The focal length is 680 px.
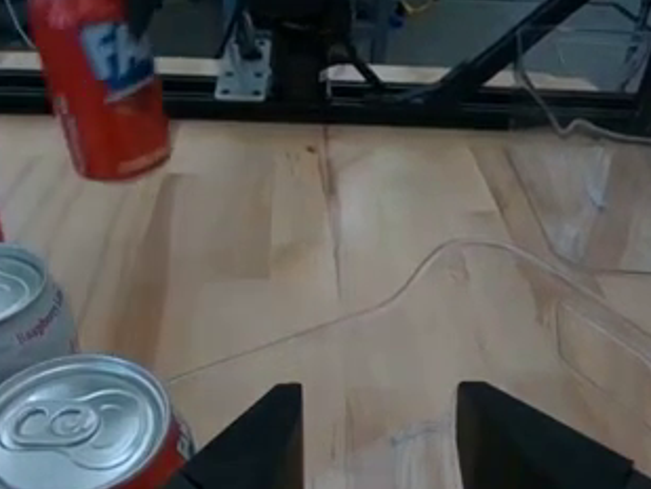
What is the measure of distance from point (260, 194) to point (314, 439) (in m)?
0.263

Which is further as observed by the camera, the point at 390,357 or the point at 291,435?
the point at 390,357

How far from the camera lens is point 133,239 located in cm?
49.8

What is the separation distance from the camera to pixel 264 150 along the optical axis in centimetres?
63.5

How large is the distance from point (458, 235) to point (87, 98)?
285mm

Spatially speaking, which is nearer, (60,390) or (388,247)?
(60,390)

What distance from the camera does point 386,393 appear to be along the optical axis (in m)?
0.381

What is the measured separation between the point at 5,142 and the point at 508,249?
452 millimetres

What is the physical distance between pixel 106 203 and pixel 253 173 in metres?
0.128

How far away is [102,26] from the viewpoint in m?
0.382

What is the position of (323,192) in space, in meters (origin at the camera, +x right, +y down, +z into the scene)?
(-0.002, -0.042, 0.575)

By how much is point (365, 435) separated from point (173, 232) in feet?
0.764

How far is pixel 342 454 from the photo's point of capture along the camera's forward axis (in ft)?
1.121

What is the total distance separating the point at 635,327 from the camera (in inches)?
17.59

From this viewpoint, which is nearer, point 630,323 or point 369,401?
point 369,401

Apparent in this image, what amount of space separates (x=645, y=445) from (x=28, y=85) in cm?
64.0

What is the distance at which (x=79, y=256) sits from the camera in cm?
47.5

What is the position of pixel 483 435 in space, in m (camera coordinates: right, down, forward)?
(0.021, 0.025, 0.090)

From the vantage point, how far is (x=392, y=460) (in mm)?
341

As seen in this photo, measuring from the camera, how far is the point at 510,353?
418mm

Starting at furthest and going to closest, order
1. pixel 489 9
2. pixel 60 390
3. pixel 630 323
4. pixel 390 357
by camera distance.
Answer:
pixel 489 9 > pixel 630 323 > pixel 390 357 > pixel 60 390

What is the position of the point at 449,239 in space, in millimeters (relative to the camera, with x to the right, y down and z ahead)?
(94, -3, 525)

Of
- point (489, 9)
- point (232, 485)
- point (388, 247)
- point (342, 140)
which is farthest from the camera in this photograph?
point (489, 9)
